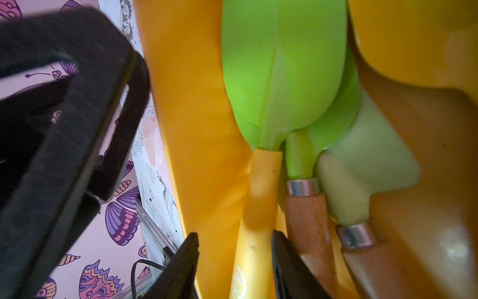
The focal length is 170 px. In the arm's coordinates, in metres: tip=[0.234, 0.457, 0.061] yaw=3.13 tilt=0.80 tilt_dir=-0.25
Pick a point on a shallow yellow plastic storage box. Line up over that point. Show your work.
Shallow yellow plastic storage box: at (425, 216)
Going straight down, the gripper lands at: (236, 242)
Offset right in the image ≈ 0.068 m
Offset up in the image ≈ 0.029 m
Image right, in the arm's axes = (cos(yaw), sin(yaw)) = (cos(3.13), sin(3.13)) = (-1.000, 0.012)
Image up, in the arm's axes = (-sin(yaw), cos(yaw)) = (-0.012, -1.000)
Move = offset right * image right + offset up * image up = 0.068 * (-1.000, 0.012) + 0.029 * (-0.012, -1.000) = (-0.068, -0.028) m
Target = tip + move = (0.234, 0.457) + (-0.068, -0.028) = (0.166, 0.429) m
Distance to move = sqrt((-0.068)^2 + (-0.028)^2) = 0.074 m
Lined up to begin with (within 0.02 m)? 0.074 >= 0.02, so no
